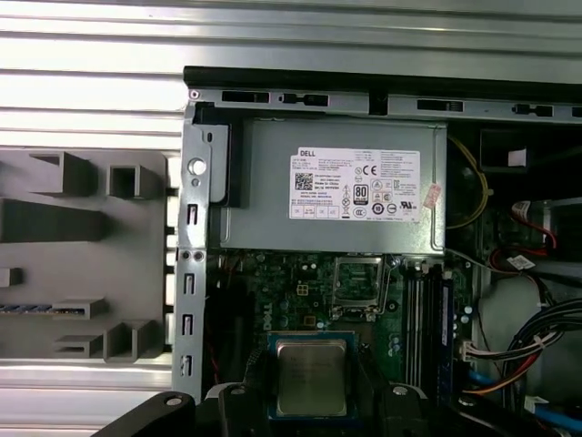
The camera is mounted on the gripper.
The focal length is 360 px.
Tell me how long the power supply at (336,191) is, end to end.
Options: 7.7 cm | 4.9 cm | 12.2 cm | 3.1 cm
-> 12.2 cm
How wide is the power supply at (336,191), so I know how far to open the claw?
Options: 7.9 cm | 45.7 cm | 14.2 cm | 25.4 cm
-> 7.9 cm
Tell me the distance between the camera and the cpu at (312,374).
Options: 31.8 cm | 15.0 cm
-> 15.0 cm
